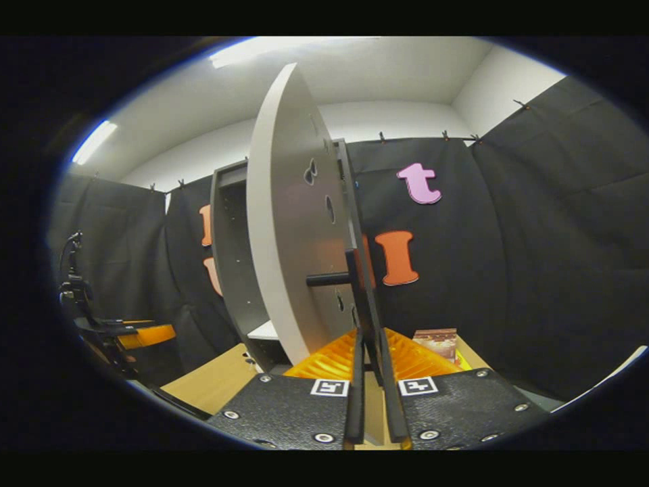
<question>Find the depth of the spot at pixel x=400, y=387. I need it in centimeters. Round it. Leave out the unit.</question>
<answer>6</answer>
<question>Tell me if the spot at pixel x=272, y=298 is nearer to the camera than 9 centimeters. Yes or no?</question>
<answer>no</answer>
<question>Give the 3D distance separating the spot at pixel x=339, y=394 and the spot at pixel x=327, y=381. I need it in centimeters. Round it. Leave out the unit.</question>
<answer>1</answer>
